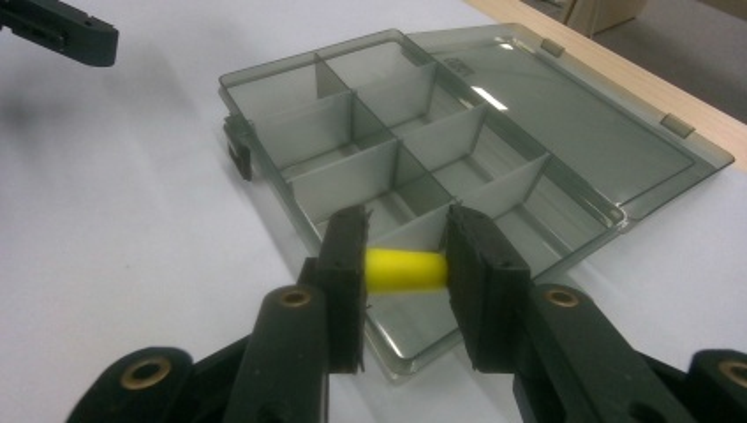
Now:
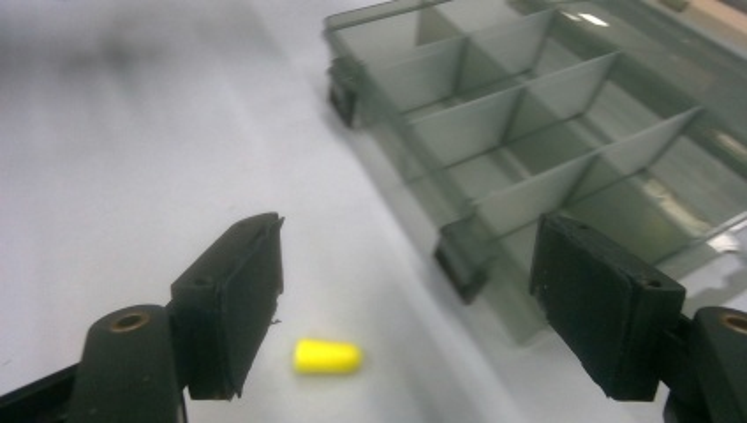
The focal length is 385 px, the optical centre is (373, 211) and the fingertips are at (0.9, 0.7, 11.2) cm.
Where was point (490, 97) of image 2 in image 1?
[368, 151]
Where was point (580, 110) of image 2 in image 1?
[466, 151]
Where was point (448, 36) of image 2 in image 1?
[339, 90]
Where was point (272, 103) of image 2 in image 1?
[176, 156]
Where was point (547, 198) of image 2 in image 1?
[429, 237]
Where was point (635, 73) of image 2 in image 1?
[502, 120]
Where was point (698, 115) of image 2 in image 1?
[549, 160]
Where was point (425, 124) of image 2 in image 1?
[305, 179]
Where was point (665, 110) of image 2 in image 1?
[528, 153]
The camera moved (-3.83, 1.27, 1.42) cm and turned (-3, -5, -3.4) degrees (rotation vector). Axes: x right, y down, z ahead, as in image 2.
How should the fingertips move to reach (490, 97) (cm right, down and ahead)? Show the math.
Match in image 1: (368, 151)
Lens distortion: small
Without the rotation = (368, 151) rotated by (3, 5, 3.4) degrees = (406, 131)
Disparity in x = 406 - 490 = -84 px
Pixels from centre = 406 - 373 = 33 px
Depth = (focal length × move right - pixels from centre × move ahead) / disparity = (385 × (-3.83) - 33 × 1.42) / (-84) = (-1474.55 - 46.86) / (-84) = -1521.41 / (-84) = 18.1 cm
Right of the camera = (x - centre x) × depth / focal length = (490 - 373) × 18.1 / 385 = 5.5 cm
Down from the camera = (y - centre y) × depth / focal length = (97 - 211) × 18.1 / 385 = -5.4 cm
Offset = (right, down, depth) - fingertips = (5.5, -5.4, 18.1) - (0.9, 0.7, 11.2) = (4.6, -6.1, 6.9) cm
Between the fingers? no
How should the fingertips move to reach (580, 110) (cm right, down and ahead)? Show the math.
Match in image 1: (466, 151)
Lens distortion: small
Without the rotation = (466, 151) rotated by (3, 5, 3.4) degrees = (508, 135)
Disparity in x = 508 - 580 = -72 px
Pixels from centre = 508 - 373 = 135 px
Depth = (focal length × move right - pixels from centre × move ahead) / disparity = (385 × (-3.83) - 135 × 1.42) / (-72) = (-1474.55 - 191.7) / (-72) = -1666.25 / (-72) = 23.1 cm
Right of the camera ≈ 12.6 cm
Down from the camera ≈ -6.2 cm
Offset = (right, down, depth) - fingertips = (12.6, -6.2, 23.1) - (0.9, 0.7, 11.2) = (11.7, -6.9, 11.9) cm
Between the fingers? no
